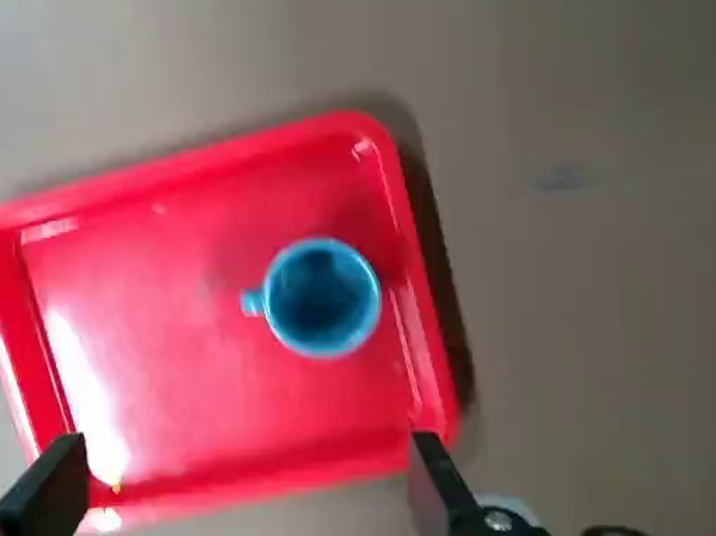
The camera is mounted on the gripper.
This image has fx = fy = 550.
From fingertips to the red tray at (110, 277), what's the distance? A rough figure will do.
12 inches from the fingertips.
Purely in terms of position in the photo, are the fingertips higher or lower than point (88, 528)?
In the photo, the fingertips appear higher than point (88, 528).
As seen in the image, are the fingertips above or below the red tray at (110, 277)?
In the image, the fingertips are below the red tray at (110, 277).
